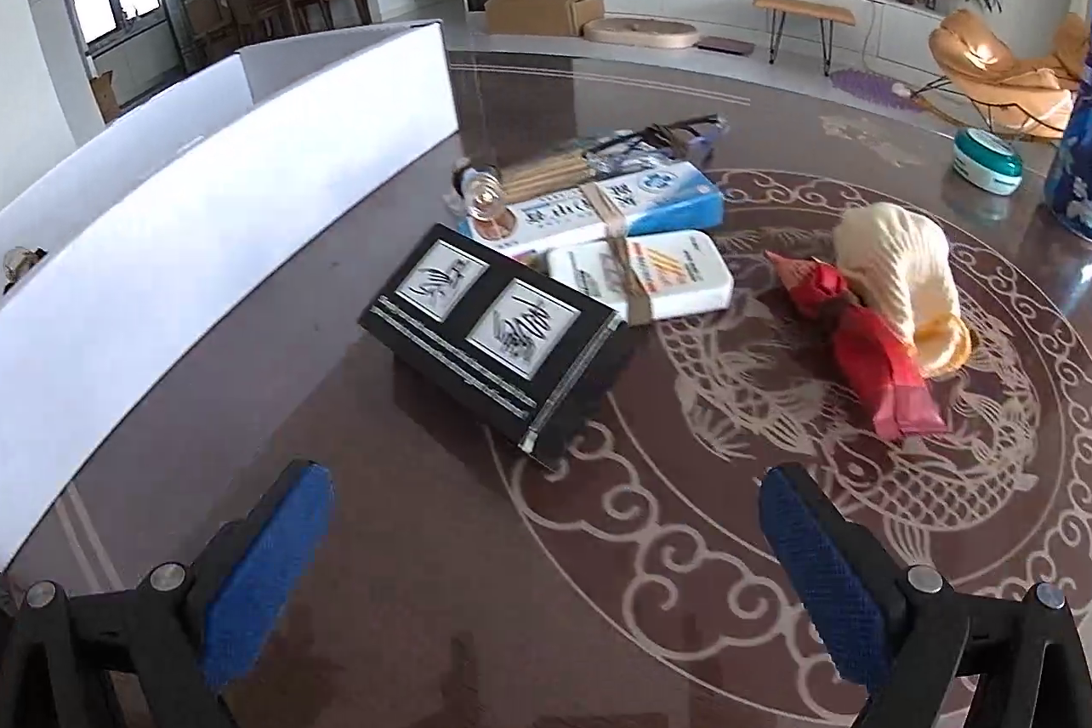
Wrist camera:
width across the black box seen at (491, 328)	5.6 cm
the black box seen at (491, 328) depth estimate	19.0 cm
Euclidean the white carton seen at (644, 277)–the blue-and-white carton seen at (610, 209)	4.6 cm
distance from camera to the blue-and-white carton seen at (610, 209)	26.9 cm
